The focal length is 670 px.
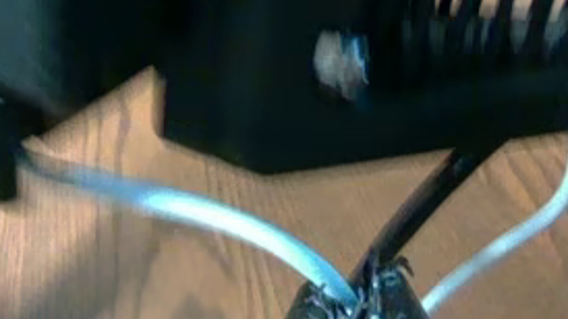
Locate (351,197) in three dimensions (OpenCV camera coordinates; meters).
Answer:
(0.049, 0.026, 0.479)

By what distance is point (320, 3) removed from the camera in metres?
0.080

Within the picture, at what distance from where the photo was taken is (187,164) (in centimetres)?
55.8

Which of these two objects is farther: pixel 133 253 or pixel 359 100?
pixel 133 253

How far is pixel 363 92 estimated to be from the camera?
3.48 inches

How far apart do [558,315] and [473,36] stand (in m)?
0.329

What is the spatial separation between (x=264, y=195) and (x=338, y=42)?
1.392 feet

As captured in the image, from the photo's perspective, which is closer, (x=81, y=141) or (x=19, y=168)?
(x=19, y=168)

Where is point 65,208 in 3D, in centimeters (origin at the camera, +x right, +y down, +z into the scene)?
(-17.5, 3.8, 56.4)

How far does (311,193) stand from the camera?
1.620 feet

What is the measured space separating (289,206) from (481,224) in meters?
0.138

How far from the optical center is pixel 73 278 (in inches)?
19.78

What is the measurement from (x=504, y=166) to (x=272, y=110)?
40.0 cm

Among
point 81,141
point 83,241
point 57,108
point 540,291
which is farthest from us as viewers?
point 81,141

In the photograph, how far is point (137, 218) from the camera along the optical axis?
0.530 m

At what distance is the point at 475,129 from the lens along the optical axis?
0.090 meters

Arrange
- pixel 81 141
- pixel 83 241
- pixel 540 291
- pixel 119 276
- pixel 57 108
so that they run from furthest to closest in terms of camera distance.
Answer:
pixel 81 141, pixel 83 241, pixel 119 276, pixel 540 291, pixel 57 108

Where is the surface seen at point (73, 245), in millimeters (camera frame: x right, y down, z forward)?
(-157, 63, 528)

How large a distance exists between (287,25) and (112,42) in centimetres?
2.0

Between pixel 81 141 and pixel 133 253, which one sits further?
pixel 81 141

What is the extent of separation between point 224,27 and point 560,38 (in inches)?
1.72

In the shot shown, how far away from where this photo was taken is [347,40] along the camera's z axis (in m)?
0.084

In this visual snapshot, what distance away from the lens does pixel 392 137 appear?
92 mm
